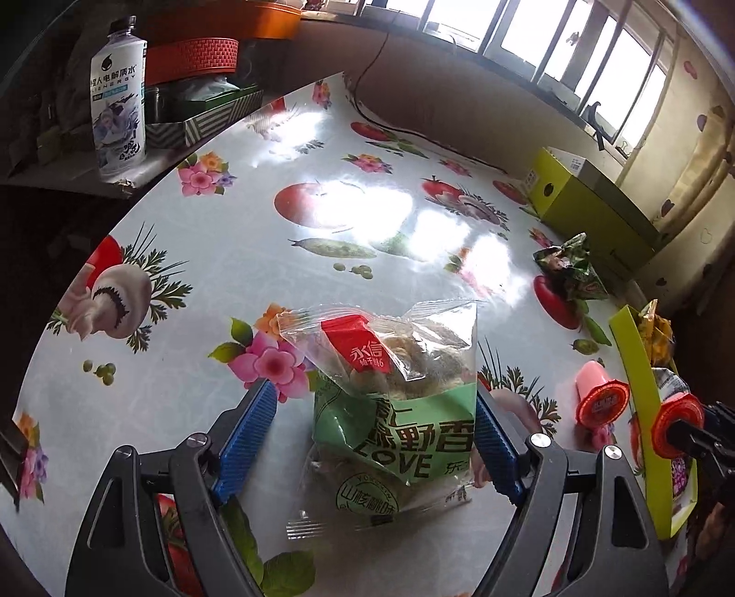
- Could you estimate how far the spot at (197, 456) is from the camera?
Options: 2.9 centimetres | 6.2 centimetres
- 6.2 centimetres
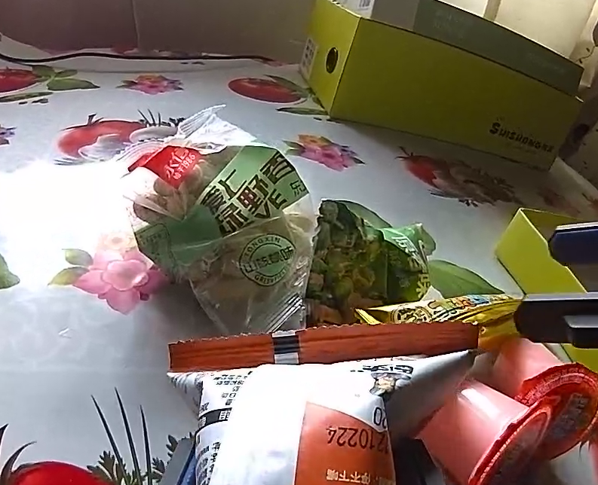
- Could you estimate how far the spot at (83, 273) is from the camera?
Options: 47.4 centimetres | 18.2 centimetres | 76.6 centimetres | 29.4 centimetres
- 18.2 centimetres
